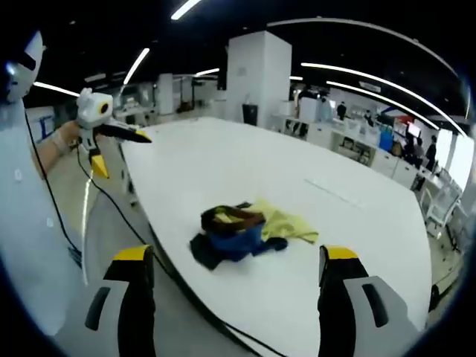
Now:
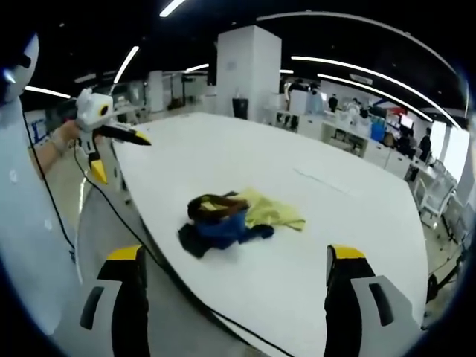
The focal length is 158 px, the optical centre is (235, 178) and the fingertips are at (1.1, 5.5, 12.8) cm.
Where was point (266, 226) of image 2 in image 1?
[280, 239]
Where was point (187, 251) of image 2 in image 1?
[198, 263]
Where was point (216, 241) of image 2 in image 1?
[229, 253]
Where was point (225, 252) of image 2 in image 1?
[238, 264]
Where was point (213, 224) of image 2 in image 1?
[228, 237]
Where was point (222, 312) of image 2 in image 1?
[232, 324]
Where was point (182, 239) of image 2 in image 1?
[194, 250]
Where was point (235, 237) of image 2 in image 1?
[249, 250]
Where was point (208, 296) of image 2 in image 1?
[219, 307]
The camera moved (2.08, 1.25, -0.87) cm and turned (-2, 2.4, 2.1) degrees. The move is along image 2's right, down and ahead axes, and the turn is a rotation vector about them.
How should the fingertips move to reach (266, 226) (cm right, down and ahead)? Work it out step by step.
Same point in image 1: (280, 239)
Lens distortion: small
Corrected for the turn = (280, 239) rotated by (2, -2.4, -2.1) degrees = (274, 231)
Disparity in x = 274 - 266 = 8 px, too small to triangulate
Depth by eye ≈ 35.5 cm
Right of the camera ≈ 7.4 cm
Down from the camera ≈ 11.2 cm
Offset = (right, down, depth) - fingertips = (7.4, 11.2, 35.5) - (1.1, 5.5, 12.8) = (6.3, 5.7, 22.7) cm
If I closed now, would that point be between the fingertips? no
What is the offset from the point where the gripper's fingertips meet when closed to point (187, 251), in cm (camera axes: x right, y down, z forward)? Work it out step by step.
Same point in image 1: (198, 263)
Lens distortion: too large to triangulate
Depth by eye ≈ 30.9 cm
Right of the camera ≈ -10.5 cm
Down from the camera ≈ 16.0 cm
Offset = (right, down, depth) - fingertips = (-10.5, 16.0, 30.9) - (1.1, 5.5, 12.8) = (-11.6, 10.5, 18.1) cm
If I closed now, would that point be between the fingertips? no
